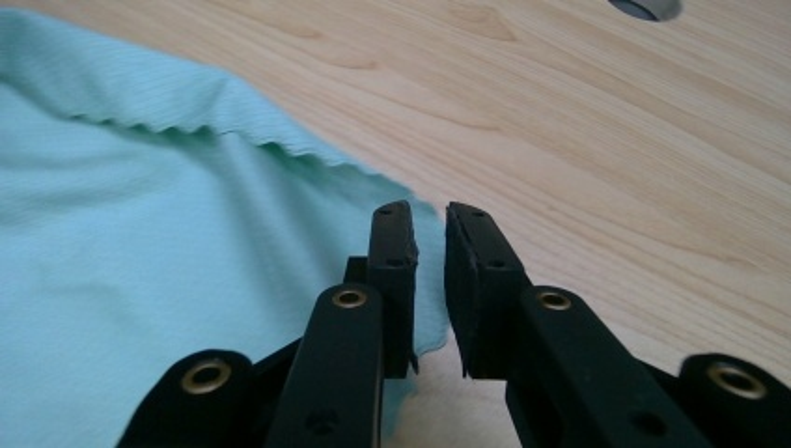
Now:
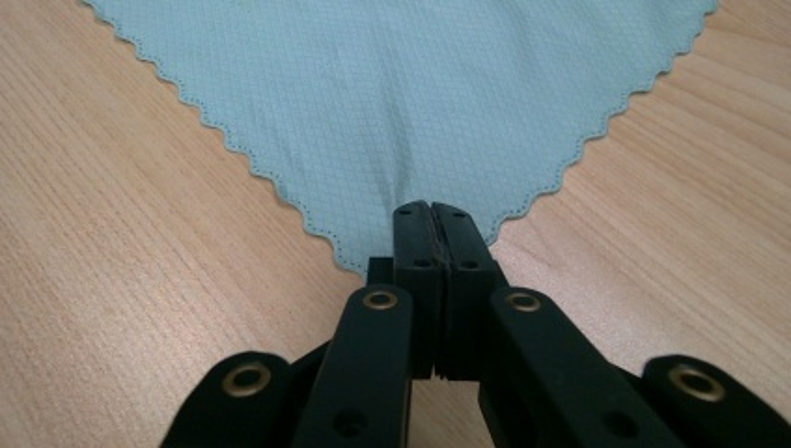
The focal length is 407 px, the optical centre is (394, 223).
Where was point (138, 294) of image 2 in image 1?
out of view
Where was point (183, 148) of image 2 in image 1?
out of view
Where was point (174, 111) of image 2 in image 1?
out of view
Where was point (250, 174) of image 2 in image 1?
out of view
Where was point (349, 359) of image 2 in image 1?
on the gripper
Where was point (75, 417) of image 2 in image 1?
out of view
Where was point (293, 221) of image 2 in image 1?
out of view
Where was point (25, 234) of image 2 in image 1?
out of view
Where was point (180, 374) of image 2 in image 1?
out of view
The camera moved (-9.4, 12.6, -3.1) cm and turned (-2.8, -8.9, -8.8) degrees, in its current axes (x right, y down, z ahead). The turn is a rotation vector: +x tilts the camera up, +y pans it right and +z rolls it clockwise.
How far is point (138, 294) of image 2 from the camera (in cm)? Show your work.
In image 1: out of view, so can't triangulate
Estimated depth ~ 10.9 cm
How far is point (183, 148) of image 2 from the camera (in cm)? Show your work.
In image 1: out of view, so can't triangulate
Estimated depth ~ 12.9 cm
